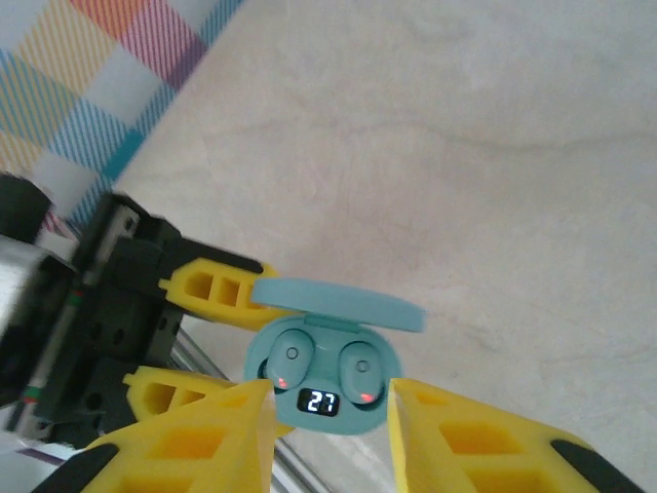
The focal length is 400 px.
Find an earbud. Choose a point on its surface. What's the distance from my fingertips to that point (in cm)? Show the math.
Where the fingertips would meet: at (330, 400), depth ≈ 9.3 cm
Earbud: at (293, 348), depth ≈ 14.7 cm
Ahead = object depth − fingertip depth = 14.7 − 9.3 = 5.4 cm
Right of the fingertips ≈ -1.3 cm
Down from the fingertips ≈ 0.2 cm
Straight-line distance = √(ahead² + right² + down²) = √(5.4² + (-1.3)² + 0.2²) = 5.6 cm
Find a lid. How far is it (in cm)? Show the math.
Pixel: (341, 302)
Opposite edges: (254, 286), (424, 318)
Size in the image = √((424 − 254)² + (318 − 286)²) = 173 px
Physical size ≈ 5.5 cm
Distance = focal length × physical size ÷ size in the image = 400 × 5.5 ÷ 173 = 12.7 cm
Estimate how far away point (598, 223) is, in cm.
35.4
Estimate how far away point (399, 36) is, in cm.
46.9
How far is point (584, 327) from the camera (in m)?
0.341
